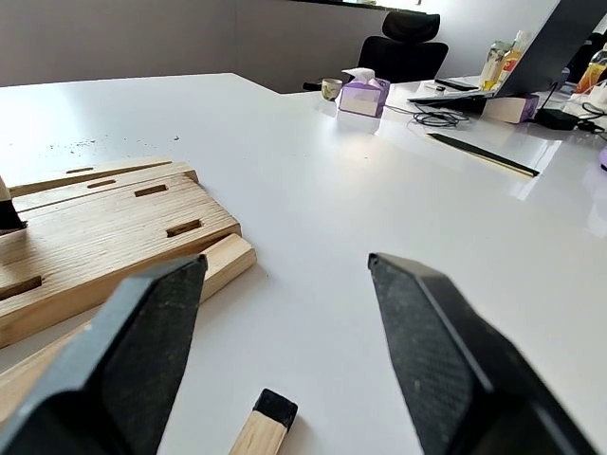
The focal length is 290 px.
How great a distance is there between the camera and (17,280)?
0.200 metres

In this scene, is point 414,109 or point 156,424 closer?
point 156,424

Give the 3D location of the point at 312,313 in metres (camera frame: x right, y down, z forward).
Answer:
(0.013, 0.057, 0.237)

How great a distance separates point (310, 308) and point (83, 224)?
211mm

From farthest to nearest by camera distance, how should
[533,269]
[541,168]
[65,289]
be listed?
[541,168] > [533,269] > [65,289]

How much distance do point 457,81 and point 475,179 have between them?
88.5cm

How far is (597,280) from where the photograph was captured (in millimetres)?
302

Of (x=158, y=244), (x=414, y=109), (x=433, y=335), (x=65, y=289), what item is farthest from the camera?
(x=414, y=109)

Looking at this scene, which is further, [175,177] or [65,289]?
[175,177]

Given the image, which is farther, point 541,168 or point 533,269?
point 541,168

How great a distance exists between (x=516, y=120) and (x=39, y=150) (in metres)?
1.030

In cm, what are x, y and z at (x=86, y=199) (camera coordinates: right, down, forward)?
(-20.5, -4.4, 28.2)

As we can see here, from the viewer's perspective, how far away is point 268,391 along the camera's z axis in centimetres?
17.1

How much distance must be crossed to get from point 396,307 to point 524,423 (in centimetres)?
3.9

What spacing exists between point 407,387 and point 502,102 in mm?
947

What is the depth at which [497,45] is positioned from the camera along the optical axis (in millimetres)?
1039

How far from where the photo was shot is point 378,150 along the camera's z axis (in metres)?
0.540

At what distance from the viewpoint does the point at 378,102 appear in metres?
0.695

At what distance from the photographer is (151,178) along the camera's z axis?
0.332 metres

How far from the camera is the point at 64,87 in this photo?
0.670 metres

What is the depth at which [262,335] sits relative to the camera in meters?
0.217

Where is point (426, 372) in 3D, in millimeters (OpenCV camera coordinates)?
(30, 30, 67)

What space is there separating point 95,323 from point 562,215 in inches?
21.34
